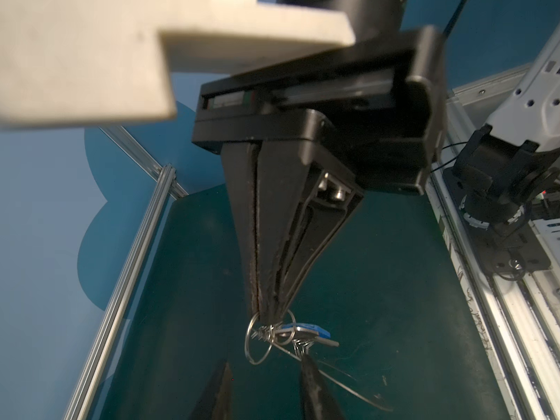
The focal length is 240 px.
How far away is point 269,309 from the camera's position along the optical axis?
10.1cm

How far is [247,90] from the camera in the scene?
0.102m

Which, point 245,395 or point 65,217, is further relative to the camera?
point 65,217

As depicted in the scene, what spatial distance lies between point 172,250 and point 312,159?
0.658 m

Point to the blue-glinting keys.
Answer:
(312,330)

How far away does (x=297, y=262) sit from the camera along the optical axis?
0.111m

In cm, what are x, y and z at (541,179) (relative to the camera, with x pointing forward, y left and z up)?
(28.8, -28.6, 3.0)

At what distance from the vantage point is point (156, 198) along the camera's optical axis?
25.44 inches

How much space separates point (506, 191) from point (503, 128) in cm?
7.1

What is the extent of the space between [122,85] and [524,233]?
0.494 metres

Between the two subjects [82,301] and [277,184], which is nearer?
[277,184]

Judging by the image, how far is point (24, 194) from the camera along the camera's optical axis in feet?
1.370

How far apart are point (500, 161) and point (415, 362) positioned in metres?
0.266

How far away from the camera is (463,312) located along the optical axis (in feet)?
1.135

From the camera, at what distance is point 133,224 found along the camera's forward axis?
2.012 ft

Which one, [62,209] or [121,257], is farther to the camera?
[121,257]

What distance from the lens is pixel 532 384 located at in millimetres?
284

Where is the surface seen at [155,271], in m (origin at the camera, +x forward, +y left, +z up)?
(0.621, 0.352, -0.161)
